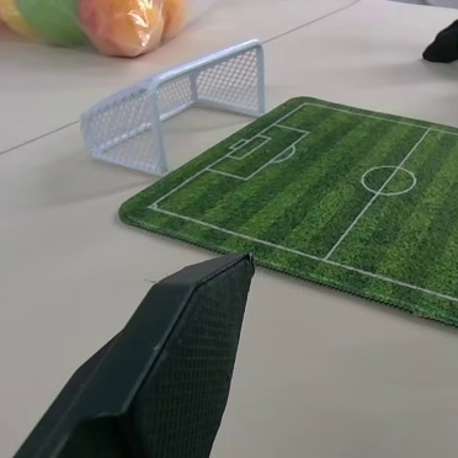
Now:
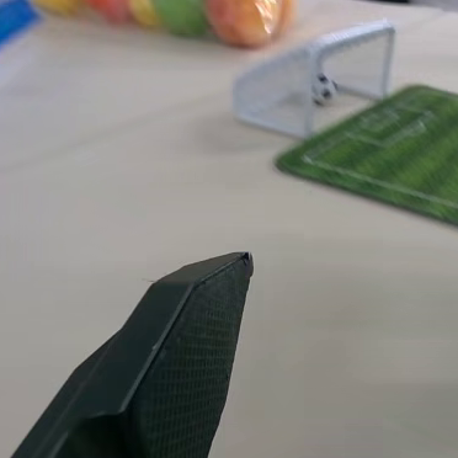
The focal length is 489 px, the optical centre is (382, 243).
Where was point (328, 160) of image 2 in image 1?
[176, 205]
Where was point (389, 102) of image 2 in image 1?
[265, 121]
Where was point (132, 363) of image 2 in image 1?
on the gripper
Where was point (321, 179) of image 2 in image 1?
[163, 230]
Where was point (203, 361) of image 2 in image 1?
on the gripper
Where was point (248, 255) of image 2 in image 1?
on the gripper
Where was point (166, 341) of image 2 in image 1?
on the gripper
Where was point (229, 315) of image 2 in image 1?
on the gripper
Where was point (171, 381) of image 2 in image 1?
on the gripper
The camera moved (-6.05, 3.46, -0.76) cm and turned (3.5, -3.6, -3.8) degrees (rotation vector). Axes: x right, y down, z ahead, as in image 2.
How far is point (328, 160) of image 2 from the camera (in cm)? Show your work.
In image 1: (176, 205)
Lens distortion: small
Corrected for the turn = (176, 205) rotated by (-3.5, 3.6, 3.8) degrees = (214, 223)
Disparity in x = 214 - 328 = -114 px
Pixels from centre = 214 - 382 = -168 px
Depth = (focal length · move right - pixels from centre · move ahead) / disparity = (489 · (-6.05) - (-168) · (-0.76)) / (-114) = (-2958.45 - 127.68) / (-114) = -3086.13 / (-114) = 27.1 cm
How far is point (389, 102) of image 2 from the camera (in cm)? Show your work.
In image 1: (265, 121)
Lens distortion: small
Corrected for the turn = (265, 121) rotated by (-3.5, 3.6, 3.8) degrees = (305, 147)
Disparity in x = 305 - 389 = -84 px
Pixels from centre = 305 - 382 = -77 px
Depth = (focal length · move right - pixels from centre · move ahead) / disparity = (489 · (-6.05) - (-77) · (-0.76)) / (-84) = (-2958.45 - 58.52) / (-84) = -3016.97 / (-84) = 35.9 cm
